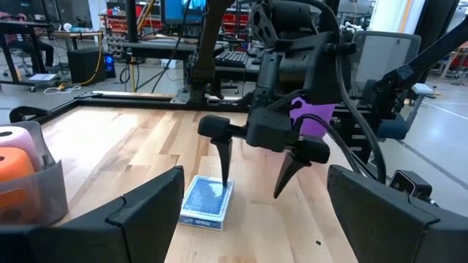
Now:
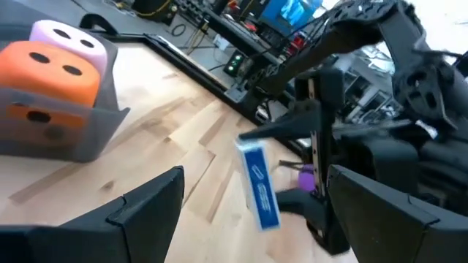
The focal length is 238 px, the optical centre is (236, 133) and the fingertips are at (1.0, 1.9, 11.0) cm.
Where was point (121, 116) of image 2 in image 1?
[59, 167]
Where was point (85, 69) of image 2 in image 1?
[7, 153]
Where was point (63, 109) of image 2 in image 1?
[1, 192]
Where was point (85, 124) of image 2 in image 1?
[33, 192]
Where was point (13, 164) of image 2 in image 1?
out of view
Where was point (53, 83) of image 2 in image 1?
out of view
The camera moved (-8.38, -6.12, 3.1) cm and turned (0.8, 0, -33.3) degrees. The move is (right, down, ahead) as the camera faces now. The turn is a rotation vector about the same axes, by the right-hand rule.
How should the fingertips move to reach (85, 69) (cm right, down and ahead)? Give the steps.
Match in image 1: (7, 153)
Lens distortion: small
With the camera's turn undone = (7, 153) rotated by (-0.8, 0, 33.3) degrees = (33, 27)
Shift in x = 33 - 85 = -52 px
Pixels from centre = 33 - 236 = -203 px
Depth = (focal length * move right - pixels from centre * move ahead) / shift = (238 * (-8.38) - (-203) * 3.1) / (-52) = (-1994.44 - (-629.3)) / (-52) = -1365.14 / (-52) = 26.3 cm
Right of the camera: about -16.9 cm
Down from the camera: about -7.2 cm
Offset = (right, down, depth) - fingertips = (-16.9, -7.2, 26.3) - (1.0, 1.9, 11.0) = (-17.9, -9.1, 15.3) cm
Would closing now pinch that exact spot? no
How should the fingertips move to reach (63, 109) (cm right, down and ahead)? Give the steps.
Match in image 1: (1, 192)
Lens distortion: small
With the camera's turn undone = (1, 192) rotated by (-0.8, 0, 33.3) degrees = (6, 56)
Shift in x = 6 - 63 = -57 px
Pixels from centre = 6 - 236 = -230 px
Depth = (focal length * move right - pixels from centre * move ahead) / shift = (238 * (-8.38) - (-230) * 3.1) / (-57) = (-1994.44 - (-713)) / (-57) = -1281.44 / (-57) = 22.5 cm
Right of the camera: about -16.6 cm
Down from the camera: about -2.4 cm
Offset = (right, down, depth) - fingertips = (-16.6, -2.4, 22.5) - (1.0, 1.9, 11.0) = (-17.6, -4.3, 11.5) cm
Would closing now pinch that exact spot? no
